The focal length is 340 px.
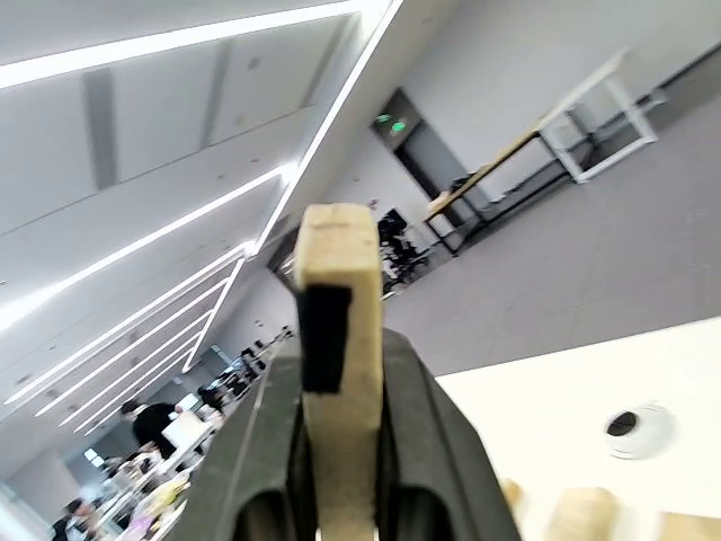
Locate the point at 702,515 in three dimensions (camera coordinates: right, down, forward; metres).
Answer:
(0.229, 0.146, 0.219)

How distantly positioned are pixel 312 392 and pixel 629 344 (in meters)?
0.449

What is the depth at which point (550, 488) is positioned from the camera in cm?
31.8

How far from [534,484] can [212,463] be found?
0.372 meters

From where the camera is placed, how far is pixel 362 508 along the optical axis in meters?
0.071

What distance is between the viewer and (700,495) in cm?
22.9

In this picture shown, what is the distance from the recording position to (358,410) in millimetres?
62

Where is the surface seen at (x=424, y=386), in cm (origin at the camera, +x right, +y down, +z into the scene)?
(1.3, 1.7, 6.6)

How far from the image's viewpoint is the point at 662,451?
0.272 meters

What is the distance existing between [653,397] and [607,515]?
4.73 inches

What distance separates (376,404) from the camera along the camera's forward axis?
6.2 centimetres

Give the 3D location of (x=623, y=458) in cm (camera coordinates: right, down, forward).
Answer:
(22.7, 13.8, 29.0)

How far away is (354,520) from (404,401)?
3.1 centimetres

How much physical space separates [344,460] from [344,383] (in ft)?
0.057

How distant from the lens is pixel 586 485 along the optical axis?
29.6 cm

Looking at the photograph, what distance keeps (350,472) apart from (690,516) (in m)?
0.299

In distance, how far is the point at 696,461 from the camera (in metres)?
0.247

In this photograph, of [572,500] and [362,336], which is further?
[572,500]

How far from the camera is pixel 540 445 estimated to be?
0.363 meters
